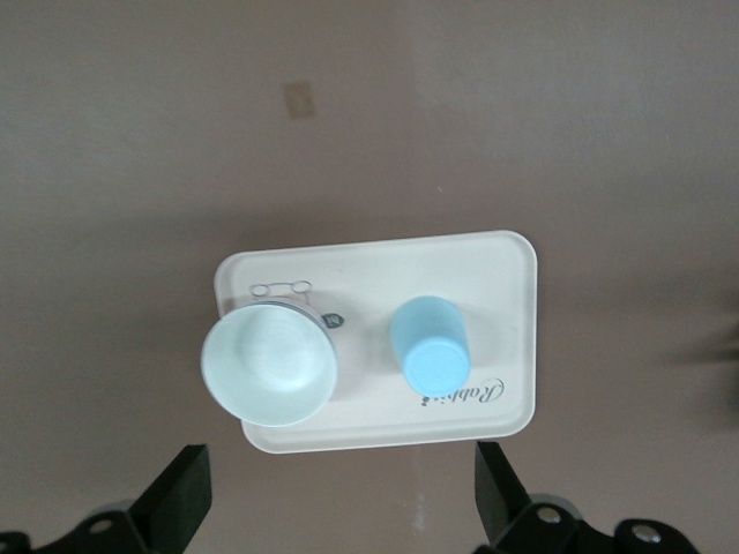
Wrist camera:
Is the point at [116, 95] less than 20 cm from the camera? Yes or no?
=> no
How far does the camera sit from the point at [603, 443]?
=> 48.5 cm
What's the depth of the point at [180, 321] in this frame?
=> 44.7 cm
